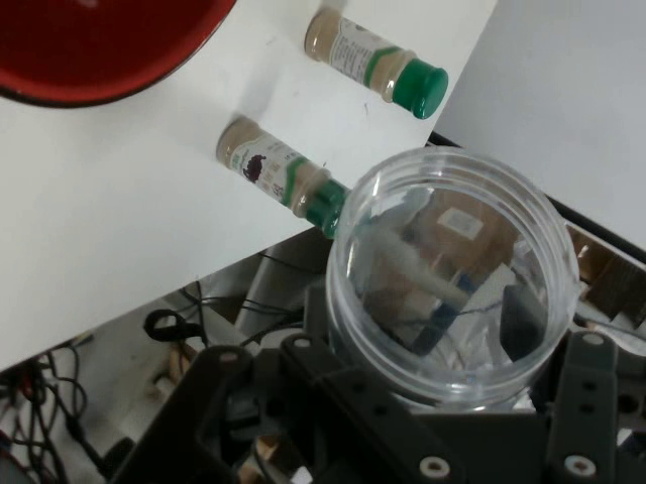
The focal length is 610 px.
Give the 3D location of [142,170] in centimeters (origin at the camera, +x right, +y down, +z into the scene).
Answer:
(-10.9, -4.2, 36.8)

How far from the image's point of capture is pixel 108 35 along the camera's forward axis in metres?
0.238

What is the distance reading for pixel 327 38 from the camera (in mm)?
426

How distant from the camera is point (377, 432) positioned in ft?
0.329

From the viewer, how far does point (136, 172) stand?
36.5 centimetres

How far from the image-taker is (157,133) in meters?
0.360

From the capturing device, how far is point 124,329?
1489 mm

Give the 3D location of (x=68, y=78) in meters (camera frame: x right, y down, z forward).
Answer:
(-0.089, -0.057, 0.215)

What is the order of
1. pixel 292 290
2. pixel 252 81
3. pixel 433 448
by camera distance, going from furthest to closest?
pixel 292 290
pixel 252 81
pixel 433 448

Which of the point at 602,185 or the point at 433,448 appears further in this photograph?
the point at 602,185

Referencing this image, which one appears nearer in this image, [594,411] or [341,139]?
[594,411]

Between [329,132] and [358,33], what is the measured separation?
144 mm

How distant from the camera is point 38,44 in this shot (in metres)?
0.217

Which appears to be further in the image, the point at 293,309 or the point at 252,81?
the point at 293,309

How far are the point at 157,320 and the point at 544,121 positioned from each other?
643 millimetres

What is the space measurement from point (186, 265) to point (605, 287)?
133.3 centimetres

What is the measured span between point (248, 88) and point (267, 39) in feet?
0.110

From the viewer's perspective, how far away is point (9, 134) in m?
0.278

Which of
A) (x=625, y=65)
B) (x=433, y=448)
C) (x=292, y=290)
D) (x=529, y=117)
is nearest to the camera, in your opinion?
(x=433, y=448)

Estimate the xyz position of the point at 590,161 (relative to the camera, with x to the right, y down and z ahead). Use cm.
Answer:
(40.4, -12.0, 93.1)

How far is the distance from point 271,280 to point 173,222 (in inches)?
43.00

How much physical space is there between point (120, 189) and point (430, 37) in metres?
0.396

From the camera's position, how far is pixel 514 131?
0.971 meters
